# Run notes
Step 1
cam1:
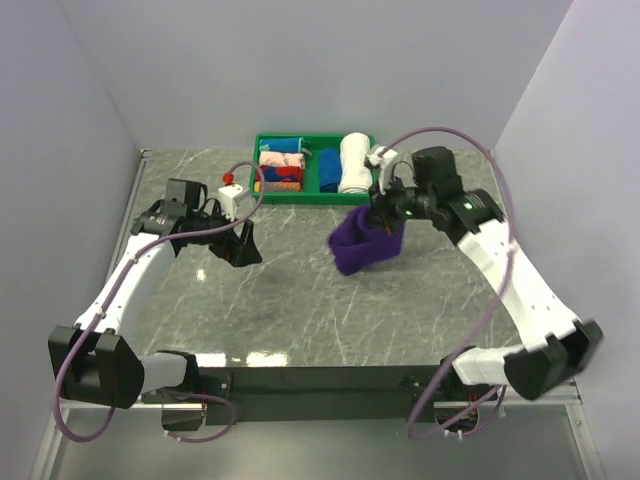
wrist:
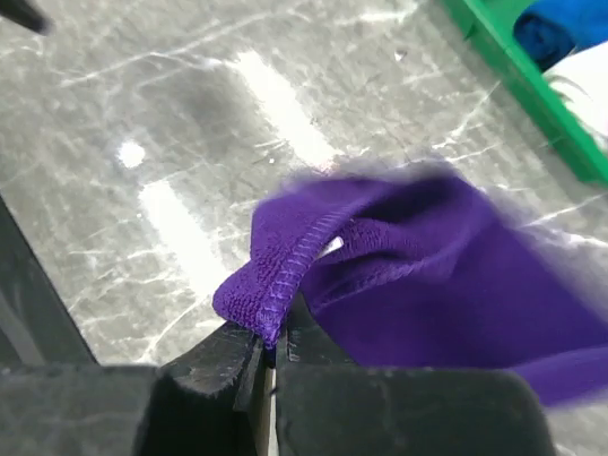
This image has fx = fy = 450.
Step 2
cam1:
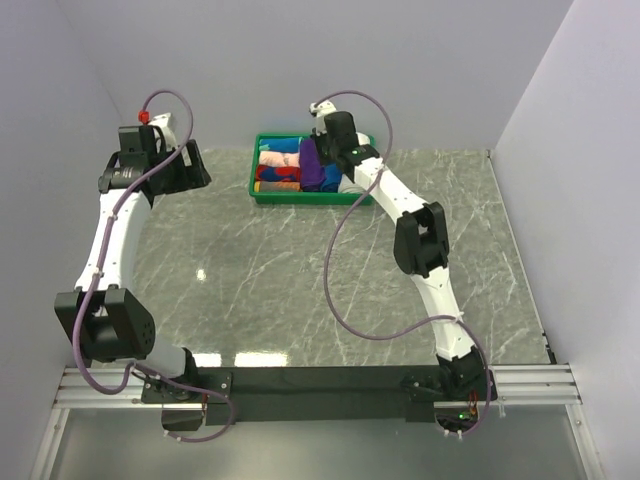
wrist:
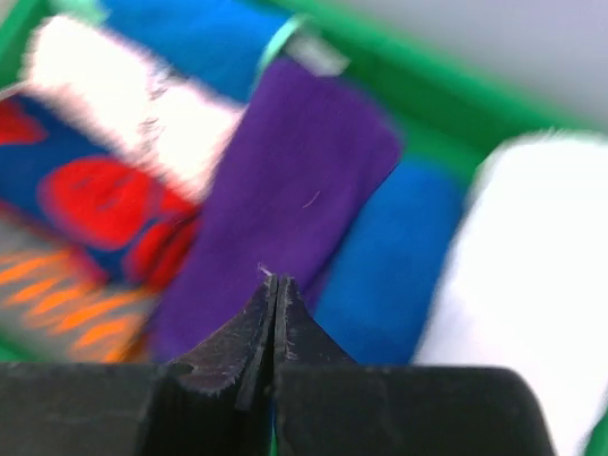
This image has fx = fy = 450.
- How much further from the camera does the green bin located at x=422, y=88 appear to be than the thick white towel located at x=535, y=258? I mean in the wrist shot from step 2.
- ~1.7 inches.
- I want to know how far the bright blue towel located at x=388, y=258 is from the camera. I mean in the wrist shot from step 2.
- ~8.5 inches.
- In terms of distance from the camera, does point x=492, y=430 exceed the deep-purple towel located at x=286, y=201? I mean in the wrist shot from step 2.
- No.
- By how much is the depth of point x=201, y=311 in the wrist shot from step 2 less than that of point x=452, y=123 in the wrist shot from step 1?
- 8.4 inches.
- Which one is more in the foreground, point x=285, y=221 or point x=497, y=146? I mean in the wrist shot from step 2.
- Point x=285, y=221.
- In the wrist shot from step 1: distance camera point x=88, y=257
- ~17.5 inches.
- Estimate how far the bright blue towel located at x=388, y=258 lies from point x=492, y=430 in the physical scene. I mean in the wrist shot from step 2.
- ~7.4 inches.
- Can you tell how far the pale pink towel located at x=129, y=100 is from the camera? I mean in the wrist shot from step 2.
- ~9.1 inches.
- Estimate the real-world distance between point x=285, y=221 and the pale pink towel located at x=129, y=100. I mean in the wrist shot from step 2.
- ~4.2 inches.
